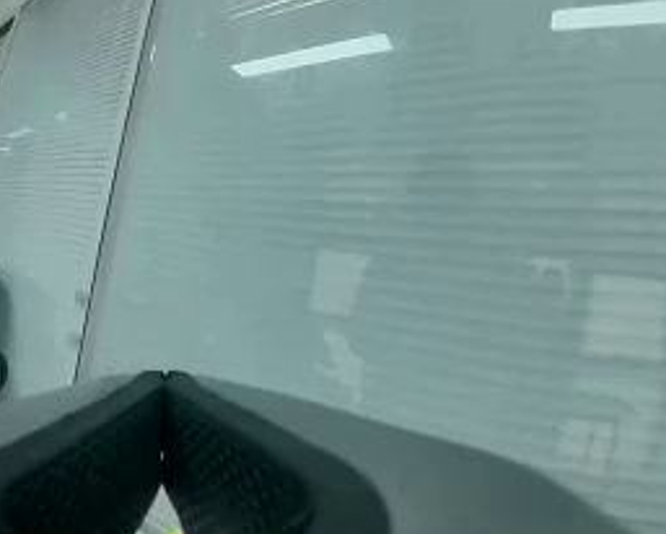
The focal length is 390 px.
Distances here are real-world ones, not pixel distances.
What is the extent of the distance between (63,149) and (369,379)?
35.98 inches

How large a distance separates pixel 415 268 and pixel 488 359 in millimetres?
136

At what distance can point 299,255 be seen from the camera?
591mm

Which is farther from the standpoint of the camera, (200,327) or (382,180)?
(200,327)

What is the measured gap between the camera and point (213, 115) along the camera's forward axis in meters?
0.66

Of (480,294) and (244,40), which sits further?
(244,40)

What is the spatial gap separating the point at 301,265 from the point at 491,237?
25.2 cm

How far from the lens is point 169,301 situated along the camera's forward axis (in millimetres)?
673

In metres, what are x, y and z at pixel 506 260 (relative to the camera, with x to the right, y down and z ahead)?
(0.203, -0.003, 0.489)

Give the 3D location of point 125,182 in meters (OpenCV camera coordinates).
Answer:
(-0.424, -0.171, 0.731)

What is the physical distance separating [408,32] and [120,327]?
0.73m

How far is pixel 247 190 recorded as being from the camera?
0.63m

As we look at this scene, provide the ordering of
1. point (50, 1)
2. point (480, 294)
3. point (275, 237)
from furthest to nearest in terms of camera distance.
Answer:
point (50, 1) → point (275, 237) → point (480, 294)

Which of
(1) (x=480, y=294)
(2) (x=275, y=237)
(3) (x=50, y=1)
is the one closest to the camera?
(1) (x=480, y=294)

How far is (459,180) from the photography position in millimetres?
512

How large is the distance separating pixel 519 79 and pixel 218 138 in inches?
18.56

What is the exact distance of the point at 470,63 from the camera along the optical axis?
0.51 m

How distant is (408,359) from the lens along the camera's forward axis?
0.53m

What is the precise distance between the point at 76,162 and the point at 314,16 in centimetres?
66.6

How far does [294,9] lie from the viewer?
609 millimetres

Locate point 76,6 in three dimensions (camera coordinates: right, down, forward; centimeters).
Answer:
(-77.0, -85.1, 90.3)

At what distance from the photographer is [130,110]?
73.5 cm

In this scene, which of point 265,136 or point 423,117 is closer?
point 423,117
